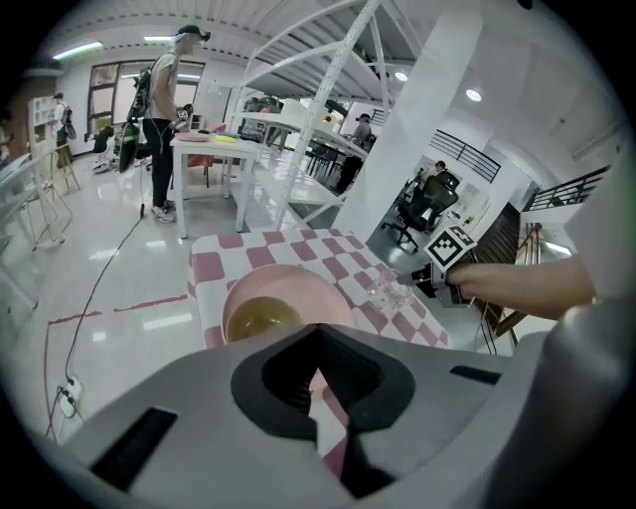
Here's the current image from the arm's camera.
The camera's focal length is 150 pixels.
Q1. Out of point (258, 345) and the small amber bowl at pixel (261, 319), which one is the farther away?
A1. the small amber bowl at pixel (261, 319)

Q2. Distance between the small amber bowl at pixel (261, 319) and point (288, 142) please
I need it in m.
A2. ~6.382 meters

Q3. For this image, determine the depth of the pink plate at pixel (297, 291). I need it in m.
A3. ~0.333 meters

